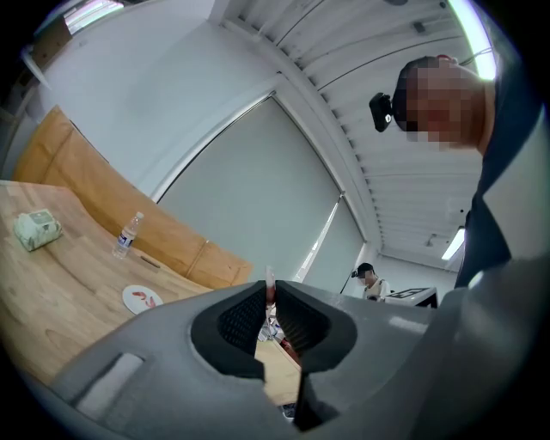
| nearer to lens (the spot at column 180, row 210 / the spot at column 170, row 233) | the spot at column 170, row 233 |
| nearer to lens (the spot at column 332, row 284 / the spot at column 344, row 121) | the spot at column 344, row 121 |
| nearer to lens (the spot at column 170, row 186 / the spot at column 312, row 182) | the spot at column 170, row 186 |
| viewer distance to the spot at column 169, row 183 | 30 in |
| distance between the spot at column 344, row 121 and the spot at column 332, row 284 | 104 in |
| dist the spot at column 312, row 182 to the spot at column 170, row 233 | 61 in |
